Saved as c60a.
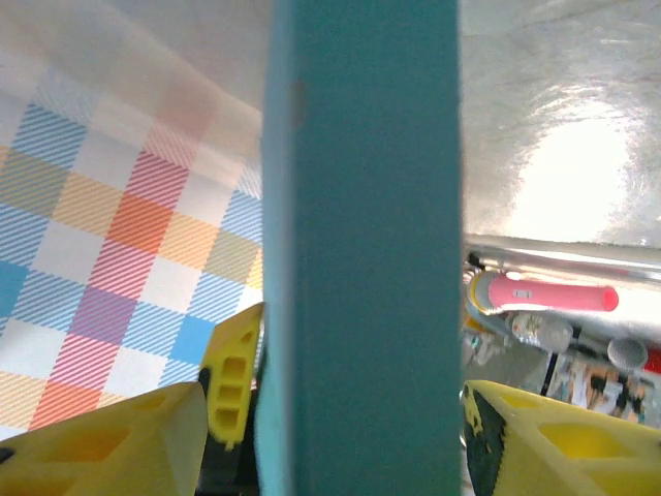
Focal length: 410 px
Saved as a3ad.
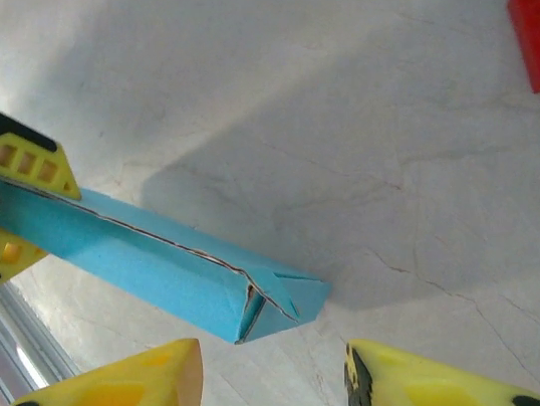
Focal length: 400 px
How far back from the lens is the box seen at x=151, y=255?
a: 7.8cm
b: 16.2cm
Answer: b
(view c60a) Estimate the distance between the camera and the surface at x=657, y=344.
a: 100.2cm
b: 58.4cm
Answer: b
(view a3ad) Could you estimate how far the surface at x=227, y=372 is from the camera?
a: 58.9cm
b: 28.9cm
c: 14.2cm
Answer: b
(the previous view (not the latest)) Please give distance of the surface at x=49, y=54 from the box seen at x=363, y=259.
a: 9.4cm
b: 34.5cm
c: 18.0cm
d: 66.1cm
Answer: b
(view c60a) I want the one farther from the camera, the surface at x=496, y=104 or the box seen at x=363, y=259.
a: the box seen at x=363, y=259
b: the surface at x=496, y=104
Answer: b
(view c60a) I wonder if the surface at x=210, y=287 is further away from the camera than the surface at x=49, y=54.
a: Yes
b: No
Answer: a
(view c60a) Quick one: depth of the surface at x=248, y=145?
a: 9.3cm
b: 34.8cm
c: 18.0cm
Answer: b
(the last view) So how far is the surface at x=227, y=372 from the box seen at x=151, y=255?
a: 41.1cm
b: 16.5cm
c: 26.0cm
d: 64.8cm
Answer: b
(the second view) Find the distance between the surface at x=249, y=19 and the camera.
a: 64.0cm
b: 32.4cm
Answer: b
